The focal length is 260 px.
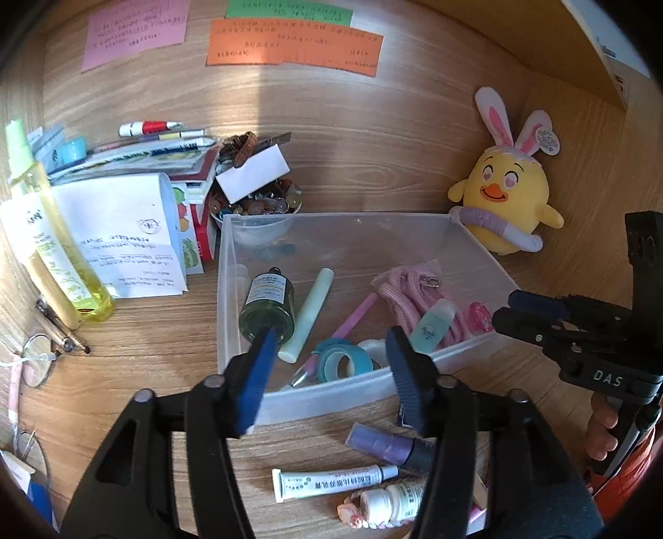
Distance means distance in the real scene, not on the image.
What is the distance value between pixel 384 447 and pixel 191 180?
0.253 metres

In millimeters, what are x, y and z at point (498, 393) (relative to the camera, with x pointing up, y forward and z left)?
(-125, 192, -167)

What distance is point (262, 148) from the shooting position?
0.232 meters

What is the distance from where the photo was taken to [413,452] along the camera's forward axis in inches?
5.22

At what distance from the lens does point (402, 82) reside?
10.61 inches

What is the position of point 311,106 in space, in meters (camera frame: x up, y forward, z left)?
(0.201, 0.270, 0.024)

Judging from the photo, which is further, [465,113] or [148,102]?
[465,113]

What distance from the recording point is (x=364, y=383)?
12.2cm

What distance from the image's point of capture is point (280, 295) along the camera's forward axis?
182 mm

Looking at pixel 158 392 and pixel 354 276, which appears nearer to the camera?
pixel 158 392

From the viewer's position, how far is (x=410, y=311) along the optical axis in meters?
0.223

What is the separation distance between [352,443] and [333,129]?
0.340 m

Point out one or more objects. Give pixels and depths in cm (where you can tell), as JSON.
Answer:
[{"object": "white tube", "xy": [332, 481], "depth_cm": 12.2}, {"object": "purple bottle", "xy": [381, 446], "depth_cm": 14.0}, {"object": "yellow plush chick", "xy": [504, 199], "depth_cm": 30.3}, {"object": "dark green glass bottle", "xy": [268, 305]}, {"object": "pale green tube", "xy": [309, 313], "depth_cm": 21.7}, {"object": "blue tape rolls", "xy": [342, 361], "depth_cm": 18.7}]

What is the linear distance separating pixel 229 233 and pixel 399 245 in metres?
0.185

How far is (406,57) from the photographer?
242 millimetres

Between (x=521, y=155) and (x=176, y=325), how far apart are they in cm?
50.9

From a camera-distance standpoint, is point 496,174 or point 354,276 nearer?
point 354,276

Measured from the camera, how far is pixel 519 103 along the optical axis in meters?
0.308
